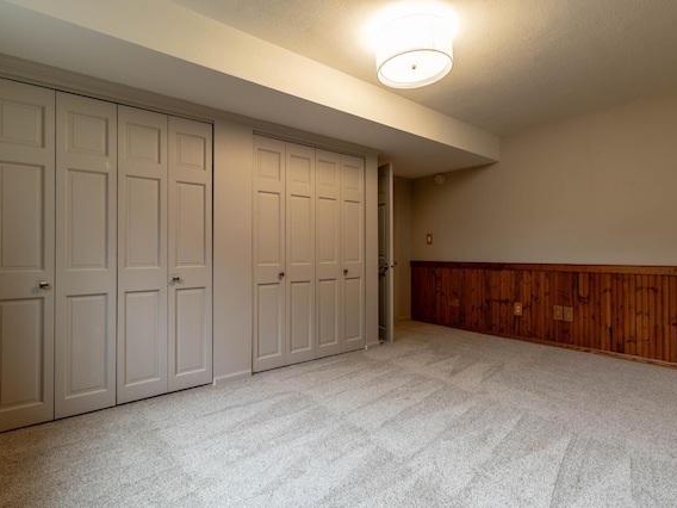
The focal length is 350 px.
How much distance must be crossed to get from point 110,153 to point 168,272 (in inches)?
34.1

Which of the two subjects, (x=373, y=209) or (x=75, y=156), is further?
(x=373, y=209)

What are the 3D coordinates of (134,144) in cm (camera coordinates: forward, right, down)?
(237, -139, -74)

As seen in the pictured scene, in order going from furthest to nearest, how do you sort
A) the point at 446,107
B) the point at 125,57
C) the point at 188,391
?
the point at 446,107
the point at 188,391
the point at 125,57

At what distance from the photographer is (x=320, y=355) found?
3.33m

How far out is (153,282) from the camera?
8.01 ft

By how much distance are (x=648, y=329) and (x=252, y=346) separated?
3565mm

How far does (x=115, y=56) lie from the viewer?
6.32 feet

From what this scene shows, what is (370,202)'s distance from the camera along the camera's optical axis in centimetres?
372

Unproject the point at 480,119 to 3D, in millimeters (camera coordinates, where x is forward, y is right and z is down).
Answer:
(3639, 1486, -1398)

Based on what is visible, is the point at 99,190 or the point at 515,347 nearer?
the point at 99,190

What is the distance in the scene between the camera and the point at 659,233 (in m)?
3.15

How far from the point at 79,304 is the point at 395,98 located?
2.83m

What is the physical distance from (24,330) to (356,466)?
2022 mm

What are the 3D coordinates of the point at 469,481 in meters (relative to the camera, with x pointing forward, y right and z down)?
(1.51, 0.57, 0.98)

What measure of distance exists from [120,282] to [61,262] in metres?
0.34

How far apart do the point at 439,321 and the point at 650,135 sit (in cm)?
299

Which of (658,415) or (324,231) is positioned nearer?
(658,415)

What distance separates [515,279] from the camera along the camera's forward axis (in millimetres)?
4105

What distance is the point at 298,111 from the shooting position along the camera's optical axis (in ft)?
8.78

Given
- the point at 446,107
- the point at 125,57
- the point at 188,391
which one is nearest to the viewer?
the point at 125,57

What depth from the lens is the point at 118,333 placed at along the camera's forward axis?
231 centimetres

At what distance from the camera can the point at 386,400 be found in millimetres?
2355
